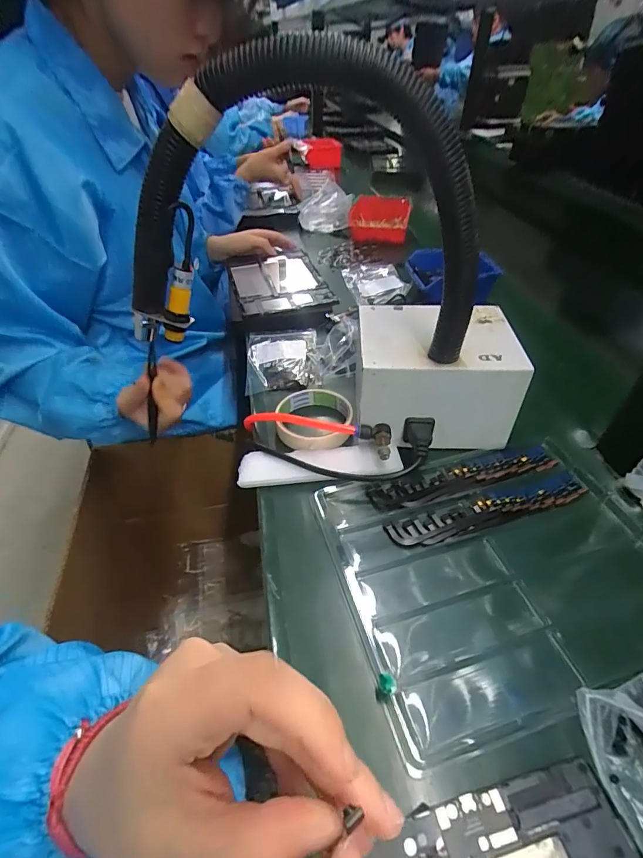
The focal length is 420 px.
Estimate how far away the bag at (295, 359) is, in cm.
58.1
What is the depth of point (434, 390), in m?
0.405
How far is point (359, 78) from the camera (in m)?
0.302
